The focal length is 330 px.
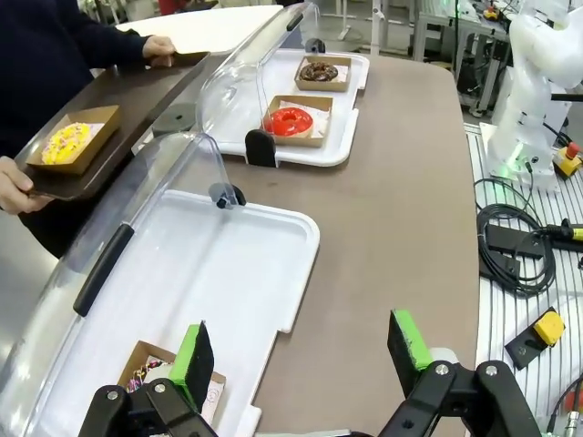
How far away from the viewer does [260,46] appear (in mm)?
660

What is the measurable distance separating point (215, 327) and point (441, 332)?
0.981 ft

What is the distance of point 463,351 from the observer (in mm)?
368

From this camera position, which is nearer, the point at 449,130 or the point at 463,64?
the point at 449,130

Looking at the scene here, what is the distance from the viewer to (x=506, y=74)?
1758 millimetres

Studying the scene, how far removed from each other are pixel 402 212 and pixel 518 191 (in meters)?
0.45

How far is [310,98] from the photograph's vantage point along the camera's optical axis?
67.4 cm

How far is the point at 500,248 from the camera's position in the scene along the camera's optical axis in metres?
0.60

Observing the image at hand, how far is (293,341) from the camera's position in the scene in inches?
15.73

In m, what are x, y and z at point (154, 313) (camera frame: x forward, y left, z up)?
(0.429, 0.193, -0.130)

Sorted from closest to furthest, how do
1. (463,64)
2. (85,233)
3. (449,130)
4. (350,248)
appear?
(85,233), (350,248), (449,130), (463,64)

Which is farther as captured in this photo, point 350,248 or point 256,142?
point 256,142

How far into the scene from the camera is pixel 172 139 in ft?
1.24

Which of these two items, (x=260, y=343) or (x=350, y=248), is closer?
(x=260, y=343)

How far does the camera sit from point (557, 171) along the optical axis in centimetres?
74.8

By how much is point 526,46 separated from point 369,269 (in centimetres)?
67.8

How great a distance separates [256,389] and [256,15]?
53.71 inches

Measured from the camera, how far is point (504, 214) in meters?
0.66

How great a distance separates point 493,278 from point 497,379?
59.4cm

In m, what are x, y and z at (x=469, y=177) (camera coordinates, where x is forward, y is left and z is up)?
(0.553, -0.334, 0.083)

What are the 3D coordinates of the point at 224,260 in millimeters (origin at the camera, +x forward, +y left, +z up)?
(474, 97, -56)

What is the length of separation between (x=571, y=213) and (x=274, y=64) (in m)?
0.93

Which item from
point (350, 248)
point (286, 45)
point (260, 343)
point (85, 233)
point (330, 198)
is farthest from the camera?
point (286, 45)
